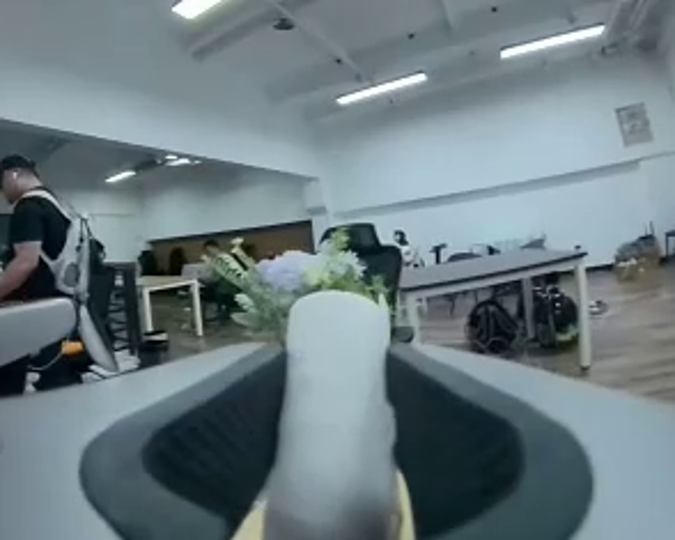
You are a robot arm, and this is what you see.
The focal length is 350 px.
Estimate depth: the spot at column 90, row 90.
A: 6.8 m
B: 1.4 m
C: 4.0 m
D: 2.4 m
D
Estimate how far from the lens the spot at column 607, row 242 is.
A: 4.1 m
B: 2.7 m
C: 1.8 m
A
Give the 3D distance separating the spot at column 164, row 258 and the spot at column 607, row 242.
A: 3.2 m
B: 7.4 m
C: 4.9 m
B
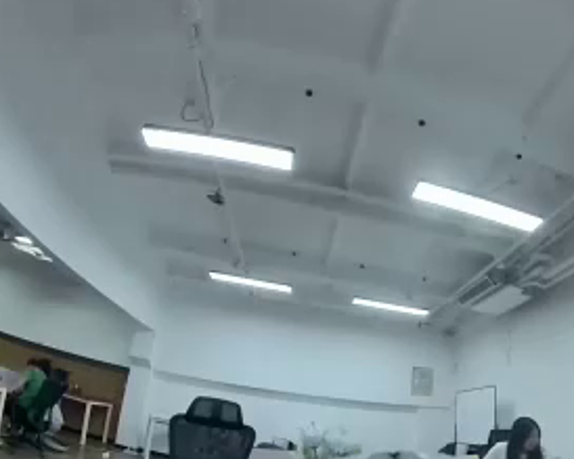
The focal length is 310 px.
Estimate depth: the spot at column 99, row 348.
A: 8.8 m
B: 5.2 m
B
Estimate how far from the lens the spot at column 572, row 277 is.
A: 2.7 m
B: 5.1 m
A
Give the 3D distance separating the spot at column 399, row 256 and the spot at column 572, row 277.
A: 2.4 m
B: 1.3 m
A
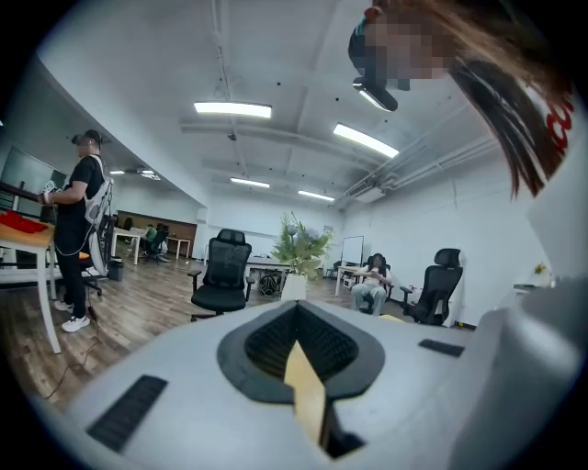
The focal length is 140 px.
Estimate depth: the spot at column 221, row 268.
A: 1.5 m
B: 0.4 m
C: 0.2 m
D: 0.7 m
A
Estimate how far from the lens the spot at column 382, row 154 is.
A: 1.4 m
B: 2.7 m
B
Give the 3D distance separating the spot at column 312, row 223 and the spot at column 300, row 212.
A: 1.8 m
B: 0.4 m
C: 0.7 m
D: 1.1 m
C
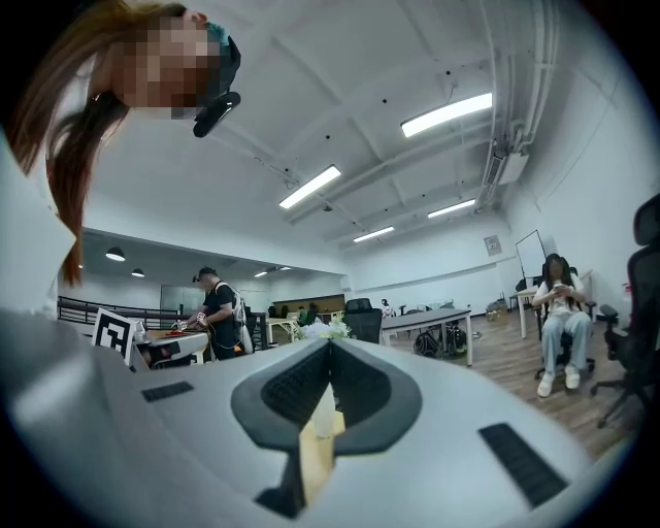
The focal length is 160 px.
Estimate depth: the spot at column 431, row 207.
A: 3.7 m
B: 2.4 m
C: 8.5 m
D: 5.6 m
A
Estimate how far from the lens the spot at column 277, row 298 is.
A: 6.1 m
B: 16.8 m
C: 10.1 m
D: 3.7 m
A
Give the 3D distance separating the spot at column 303, row 210 and the spot at column 199, row 236.
A: 4.9 m
B: 2.4 m
C: 1.1 m
D: 0.6 m
B
